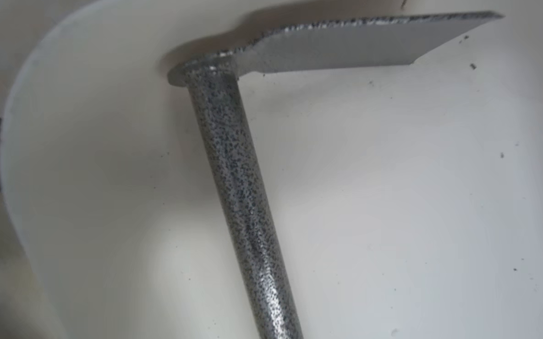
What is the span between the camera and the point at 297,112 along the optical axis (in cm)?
17.0

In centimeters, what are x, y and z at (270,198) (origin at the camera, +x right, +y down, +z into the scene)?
(0.0, 1.6, 17.1)

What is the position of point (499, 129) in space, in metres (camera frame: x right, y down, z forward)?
(0.133, -0.021, 0.181)

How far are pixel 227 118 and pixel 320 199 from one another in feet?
0.228

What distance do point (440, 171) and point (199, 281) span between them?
0.151 metres

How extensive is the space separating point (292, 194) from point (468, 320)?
0.133m

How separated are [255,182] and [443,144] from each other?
0.113m

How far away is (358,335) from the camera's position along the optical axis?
176mm

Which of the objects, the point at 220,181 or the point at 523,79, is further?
the point at 523,79

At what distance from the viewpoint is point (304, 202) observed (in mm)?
172

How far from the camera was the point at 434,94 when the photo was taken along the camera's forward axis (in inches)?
6.88

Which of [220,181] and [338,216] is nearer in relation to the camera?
[220,181]

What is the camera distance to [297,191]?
0.171 meters

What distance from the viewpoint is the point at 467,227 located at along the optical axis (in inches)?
7.13

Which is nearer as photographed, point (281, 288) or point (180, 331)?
point (281, 288)

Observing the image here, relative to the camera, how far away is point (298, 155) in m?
0.171

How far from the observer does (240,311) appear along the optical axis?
17.7 centimetres

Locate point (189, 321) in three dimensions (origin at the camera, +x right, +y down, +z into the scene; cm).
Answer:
(-4.8, 8.5, 17.6)

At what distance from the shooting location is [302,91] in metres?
0.169

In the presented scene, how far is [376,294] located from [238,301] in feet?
0.265
